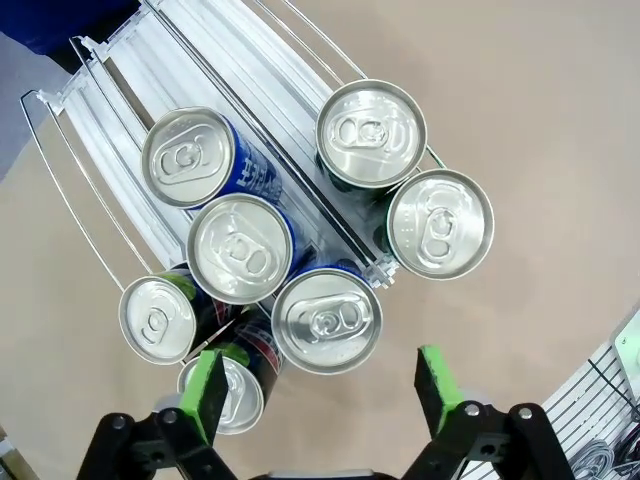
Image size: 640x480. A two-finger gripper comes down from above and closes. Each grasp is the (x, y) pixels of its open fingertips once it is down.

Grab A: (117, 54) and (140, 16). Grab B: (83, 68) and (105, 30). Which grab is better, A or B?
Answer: B

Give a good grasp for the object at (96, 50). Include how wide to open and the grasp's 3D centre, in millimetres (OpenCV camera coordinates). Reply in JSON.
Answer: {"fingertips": [[85, 63], [102, 35]], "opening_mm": 36, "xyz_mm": [-248, -212, 297]}

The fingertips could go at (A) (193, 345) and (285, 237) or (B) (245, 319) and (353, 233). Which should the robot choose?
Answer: B

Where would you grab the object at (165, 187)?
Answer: [[197, 294], [313, 191]]

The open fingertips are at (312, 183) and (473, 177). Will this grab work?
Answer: Yes

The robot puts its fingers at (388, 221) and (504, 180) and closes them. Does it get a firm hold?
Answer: No

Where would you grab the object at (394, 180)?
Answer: [[351, 219], [442, 150]]

